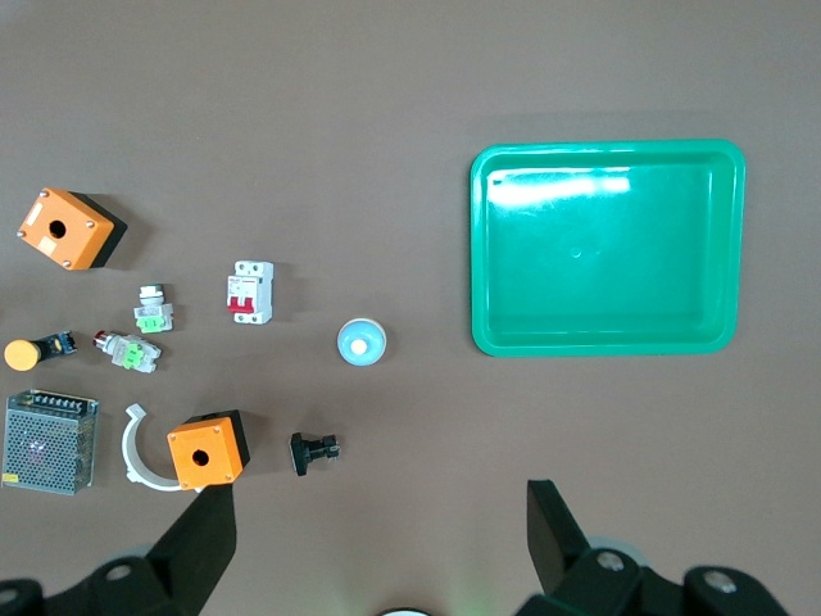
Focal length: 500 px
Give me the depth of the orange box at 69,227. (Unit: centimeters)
Approximately 59.4 centimeters
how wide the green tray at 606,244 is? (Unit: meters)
Approximately 0.333 meters
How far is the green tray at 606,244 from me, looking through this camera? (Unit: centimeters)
Approximately 63.9 centimeters
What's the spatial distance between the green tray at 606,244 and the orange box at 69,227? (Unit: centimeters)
Approximately 66.5 centimeters
